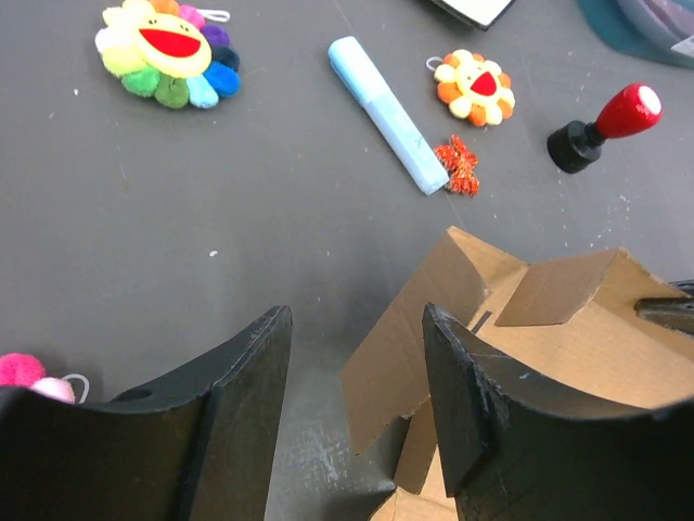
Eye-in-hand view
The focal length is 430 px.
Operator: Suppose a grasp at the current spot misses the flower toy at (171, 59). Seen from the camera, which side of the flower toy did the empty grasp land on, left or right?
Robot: Right.
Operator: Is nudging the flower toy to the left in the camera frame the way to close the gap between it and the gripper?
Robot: No.
